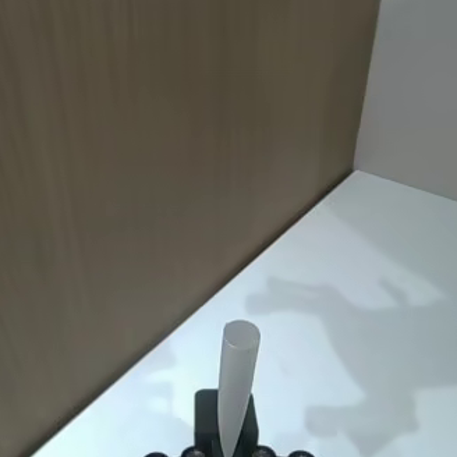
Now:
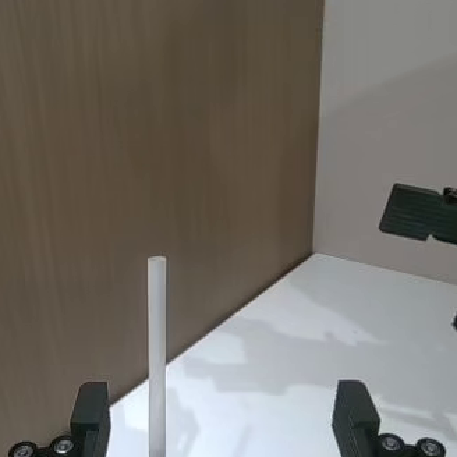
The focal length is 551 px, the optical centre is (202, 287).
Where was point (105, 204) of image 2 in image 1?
[133, 146]
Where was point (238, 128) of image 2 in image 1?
[289, 34]
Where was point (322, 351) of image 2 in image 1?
[366, 300]
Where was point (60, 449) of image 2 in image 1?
on the gripper
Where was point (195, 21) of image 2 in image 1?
out of view
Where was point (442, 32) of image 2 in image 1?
out of view
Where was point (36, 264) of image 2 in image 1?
[54, 227]
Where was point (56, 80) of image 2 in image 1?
out of view
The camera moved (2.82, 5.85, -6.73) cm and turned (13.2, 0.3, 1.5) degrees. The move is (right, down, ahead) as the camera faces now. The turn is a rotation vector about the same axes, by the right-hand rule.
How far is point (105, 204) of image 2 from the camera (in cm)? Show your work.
In image 1: (133, 146)
Lens distortion: small
Corrected for the turn = (133, 146) rotated by (-13.2, -0.3, -1.5) degrees = (130, 278)
Parallax in y = 278 - 204 = 74 px
Pixels from centre = 278 - 287 = -9 px
Depth = (focal length * move down - pixels from centre * move ahead) / parallax = (551 * 5.85 - (-9) * (-6.73)) / 74 = (3223.35 - 60.57) / 74 = 3162.78 / 74 = 42.7 cm
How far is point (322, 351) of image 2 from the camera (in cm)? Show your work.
In image 1: (366, 300)
Lens distortion: small
Corrected for the turn = (366, 300) rotated by (-13.2, -0.3, -1.5) degrees = (370, 425)
Parallax in y = 425 - 351 = 74 px
Pixels from centre = 425 - 287 = 138 px
Depth = (focal length * move down - pixels from centre * move ahead) / parallax = (551 * 5.85 - 138 * (-6.73)) / 74 = (3223.35 - (-928.74)) / 74 = 4152.09 / 74 = 56.1 cm
